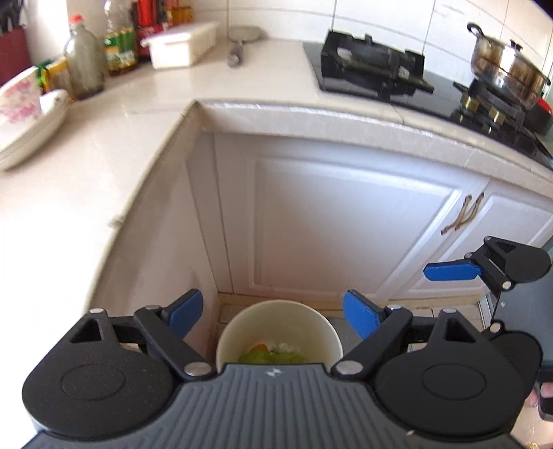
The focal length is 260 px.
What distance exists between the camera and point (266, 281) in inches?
32.38

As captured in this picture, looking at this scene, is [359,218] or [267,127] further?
[359,218]

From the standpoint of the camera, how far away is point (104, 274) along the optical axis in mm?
153

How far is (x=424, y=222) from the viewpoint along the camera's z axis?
0.55 meters

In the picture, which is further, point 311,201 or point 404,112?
point 311,201

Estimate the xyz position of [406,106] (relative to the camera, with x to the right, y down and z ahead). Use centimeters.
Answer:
(22.0, -20.9, 35.0)

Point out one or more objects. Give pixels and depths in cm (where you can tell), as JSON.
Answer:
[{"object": "white box", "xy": [180, 45], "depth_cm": 36.9}, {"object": "cream waste bin", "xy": [242, 328], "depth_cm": 53.5}, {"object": "L-shaped pale countertop", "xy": [138, 114], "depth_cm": 28.3}, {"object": "steel pot", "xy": [508, 66]}, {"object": "black case", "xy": [370, 66], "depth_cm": 44.1}]

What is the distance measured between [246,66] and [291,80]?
11.3cm

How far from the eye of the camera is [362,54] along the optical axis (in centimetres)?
44.8

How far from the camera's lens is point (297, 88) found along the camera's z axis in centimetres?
35.0

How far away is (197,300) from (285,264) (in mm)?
609

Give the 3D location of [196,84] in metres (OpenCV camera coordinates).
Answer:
(-0.122, -0.235, 0.348)

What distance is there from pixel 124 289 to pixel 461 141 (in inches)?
19.55

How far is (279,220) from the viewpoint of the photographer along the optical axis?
0.58 metres

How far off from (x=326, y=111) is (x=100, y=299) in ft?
1.11

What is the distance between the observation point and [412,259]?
670 mm

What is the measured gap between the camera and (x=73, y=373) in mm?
45

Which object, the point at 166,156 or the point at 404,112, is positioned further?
the point at 404,112
